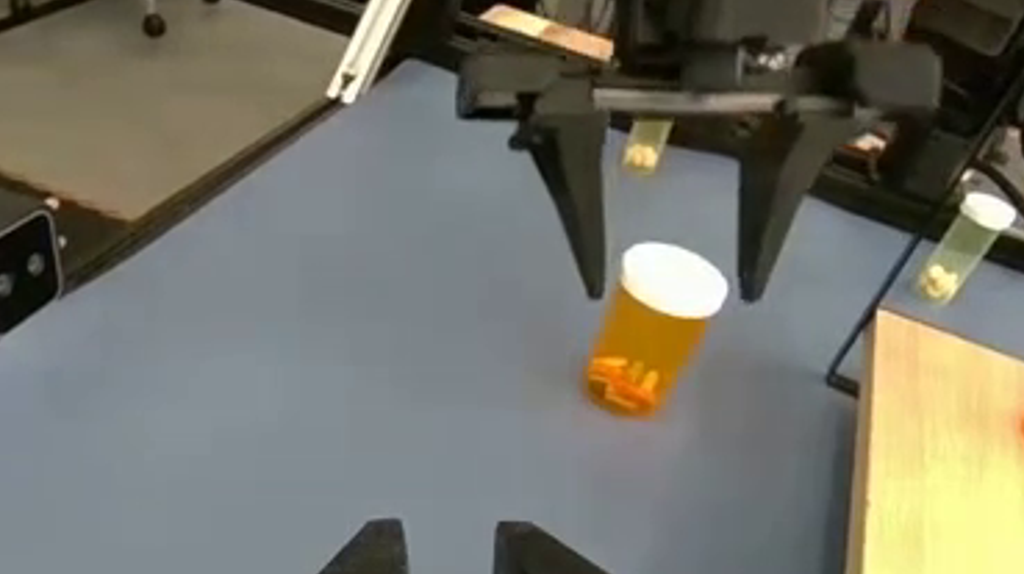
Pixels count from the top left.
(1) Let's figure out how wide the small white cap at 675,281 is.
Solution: 44 millimeters
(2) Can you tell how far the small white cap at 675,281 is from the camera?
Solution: 371 millimeters
